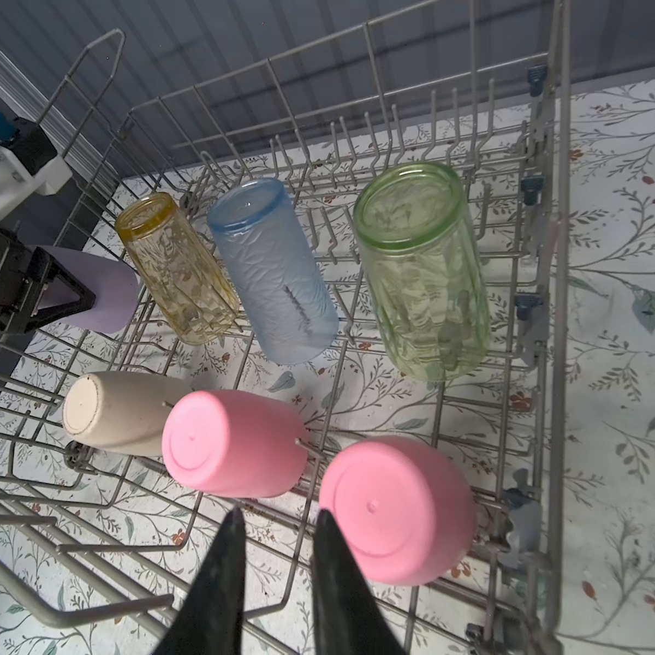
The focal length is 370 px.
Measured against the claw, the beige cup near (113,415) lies left.
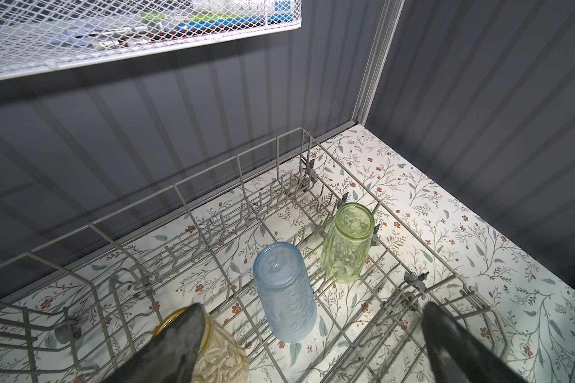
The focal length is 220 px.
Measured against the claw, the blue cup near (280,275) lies left.
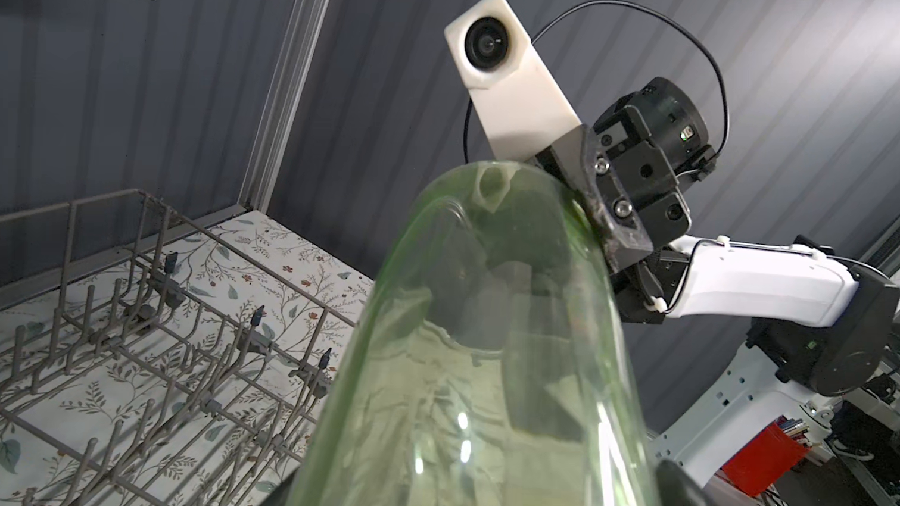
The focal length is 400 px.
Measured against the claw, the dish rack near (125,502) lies left.
